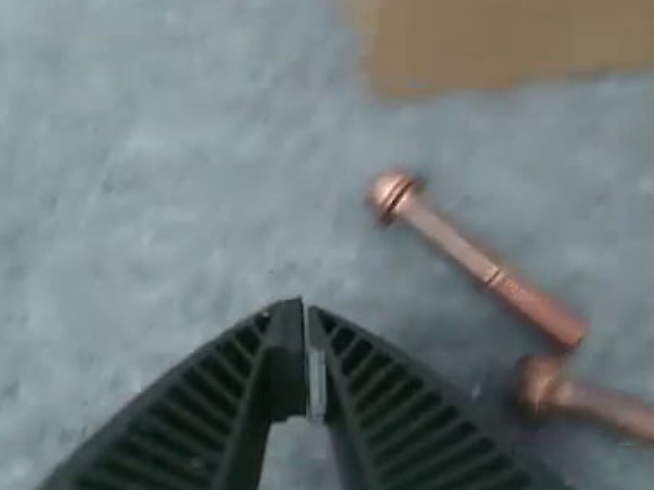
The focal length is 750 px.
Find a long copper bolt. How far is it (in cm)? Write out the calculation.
Pixel: (394, 194)
Edge pixels: (376, 182), (573, 347)
Size in pixels = sqrt((573 - 376)^2 + (347 - 182)^2) = 257 px
Real size ≈ 7.4 cm
Depth = focal length * real size / size in pixels = 750 * 7.4 / 257 = 21.6 cm
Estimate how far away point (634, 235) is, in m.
0.239
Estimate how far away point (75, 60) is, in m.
0.272
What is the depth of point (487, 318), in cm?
22.0
